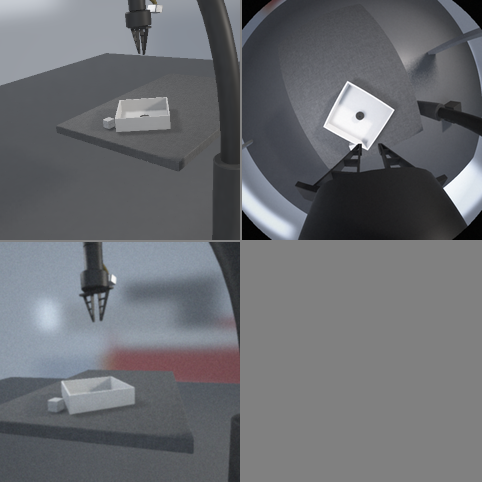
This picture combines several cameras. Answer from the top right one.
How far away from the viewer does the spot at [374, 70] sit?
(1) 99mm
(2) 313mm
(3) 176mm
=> 2
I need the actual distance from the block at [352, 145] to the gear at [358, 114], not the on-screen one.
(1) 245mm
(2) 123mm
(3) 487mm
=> 2
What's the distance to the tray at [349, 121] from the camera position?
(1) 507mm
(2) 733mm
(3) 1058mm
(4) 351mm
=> 4
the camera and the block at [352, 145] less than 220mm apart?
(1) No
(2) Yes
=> 1
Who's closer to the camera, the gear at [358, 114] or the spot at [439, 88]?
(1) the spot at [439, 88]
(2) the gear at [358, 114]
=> 2
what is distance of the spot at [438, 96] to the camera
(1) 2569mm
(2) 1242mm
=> 2
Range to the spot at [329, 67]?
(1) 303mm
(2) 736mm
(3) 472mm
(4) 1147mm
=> 1
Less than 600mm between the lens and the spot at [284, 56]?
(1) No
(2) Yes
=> 2
